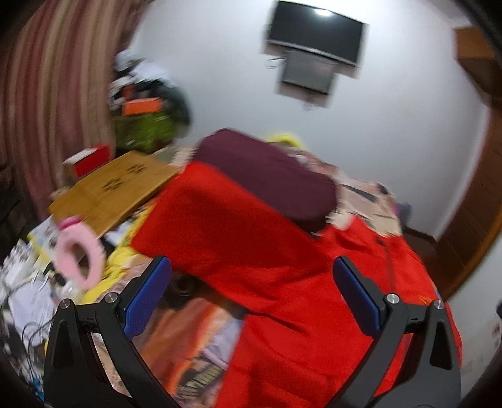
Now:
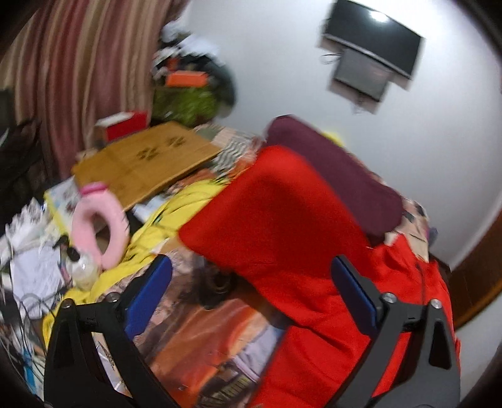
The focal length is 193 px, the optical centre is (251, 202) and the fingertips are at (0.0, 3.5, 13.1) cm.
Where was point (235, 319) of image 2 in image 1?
[200, 316]
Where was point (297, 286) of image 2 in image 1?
[245, 277]
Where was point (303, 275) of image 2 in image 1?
[246, 267]
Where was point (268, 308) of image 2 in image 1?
[228, 303]
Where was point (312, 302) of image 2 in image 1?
[263, 290]
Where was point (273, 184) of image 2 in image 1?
[190, 193]
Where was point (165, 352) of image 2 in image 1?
[145, 351]
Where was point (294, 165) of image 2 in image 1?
[204, 174]
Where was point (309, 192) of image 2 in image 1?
[220, 193]
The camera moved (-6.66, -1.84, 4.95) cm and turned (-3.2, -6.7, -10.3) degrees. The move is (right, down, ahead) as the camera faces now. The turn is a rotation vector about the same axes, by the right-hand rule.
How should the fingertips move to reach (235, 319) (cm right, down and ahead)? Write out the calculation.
In image 1: (200, 316)
Lens distortion: too large to triangulate
Depth by eye ≈ 27.9 cm
Right of the camera ≈ -2.7 cm
Down from the camera ≈ 19.6 cm
Offset = (right, down, depth) - fingertips = (-2.7, 19.6, 27.9) - (0.0, 3.5, 13.1) = (-2.7, 16.1, 14.8) cm
Between the fingers? no
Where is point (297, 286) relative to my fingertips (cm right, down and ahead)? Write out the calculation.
In image 1: (245, 277)
Lens distortion: too large to triangulate
Depth by eye ≈ 26.9 cm
Right of the camera ≈ 7.0 cm
Down from the camera ≈ 12.8 cm
Offset = (right, down, depth) - fingertips = (7.0, 12.8, 26.9) - (0.0, 3.5, 13.1) = (7.0, 9.3, 13.8) cm
Between the fingers? no
